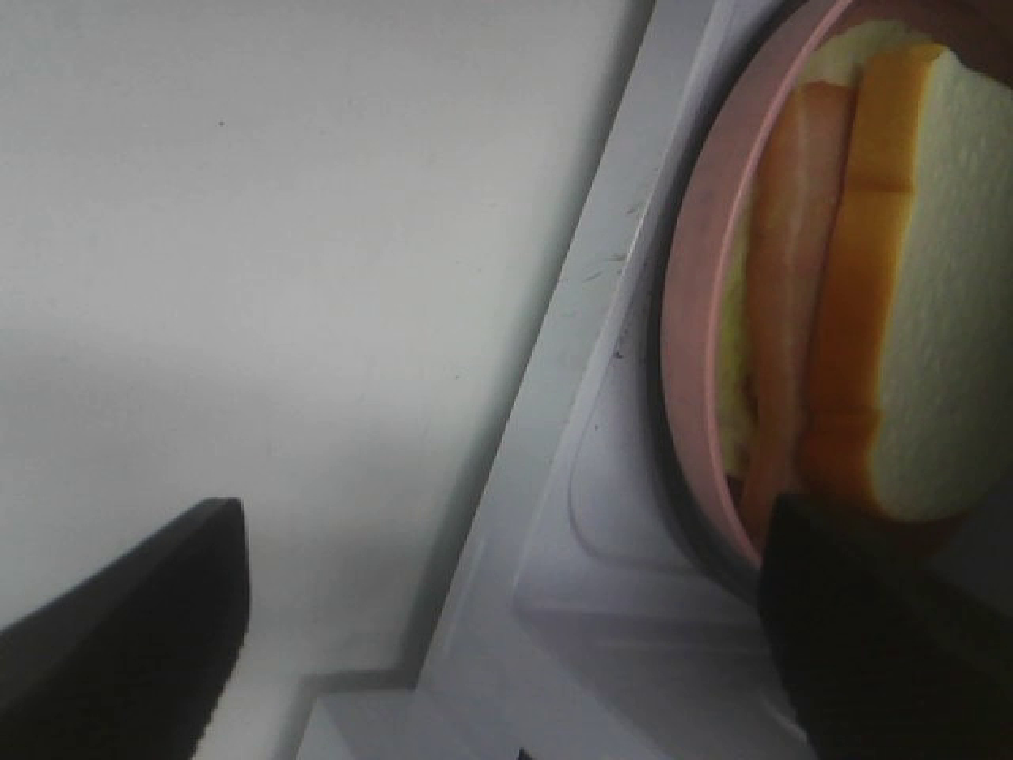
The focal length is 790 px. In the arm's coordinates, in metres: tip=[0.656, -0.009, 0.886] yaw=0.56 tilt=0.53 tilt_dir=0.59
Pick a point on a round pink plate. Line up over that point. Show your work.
Round pink plate: pixel (972, 27)
Going straight down, the gripper lands at: (255, 315)
Offset right in the image ~ 0.245 m
Offset up in the image ~ 0.082 m
Image right, in the arm's axes = (cos(yaw), sin(yaw)) = (cos(0.56), sin(0.56)) = (0.847, 0.531)
Image up, in the arm's axes = (-sin(yaw), cos(yaw)) = (-0.531, 0.847)
Move = offset right * image right + offset up * image up = 0.245 * (0.847, 0.531) + 0.082 * (-0.531, 0.847) = (0.164, 0.200) m
New position = tip + move = (0.656, -0.009) + (0.164, 0.200) = (0.820, 0.191) m
Distance to move = sqrt(0.164**2 + 0.200**2) = 0.259 m
Already lined up (within 0.02 m)? 0.259 >= 0.02, so no
